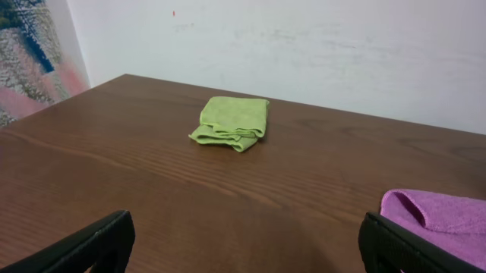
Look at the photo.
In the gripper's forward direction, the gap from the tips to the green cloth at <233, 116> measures 351 mm.
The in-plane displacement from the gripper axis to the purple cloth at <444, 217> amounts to 255 mm right and 157 mm down.
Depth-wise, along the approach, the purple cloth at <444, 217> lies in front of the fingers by 164 mm.
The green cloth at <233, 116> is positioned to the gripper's left.
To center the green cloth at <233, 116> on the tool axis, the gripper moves 22 mm left and 93 mm down.
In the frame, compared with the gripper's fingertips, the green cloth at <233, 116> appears higher.
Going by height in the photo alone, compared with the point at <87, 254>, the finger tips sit higher.
